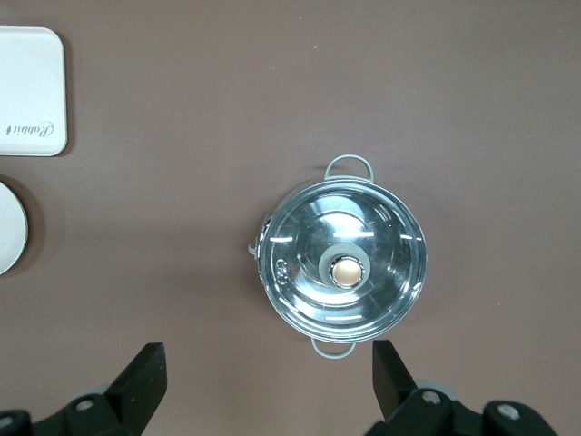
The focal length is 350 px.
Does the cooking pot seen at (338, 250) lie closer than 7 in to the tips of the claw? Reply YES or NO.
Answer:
NO
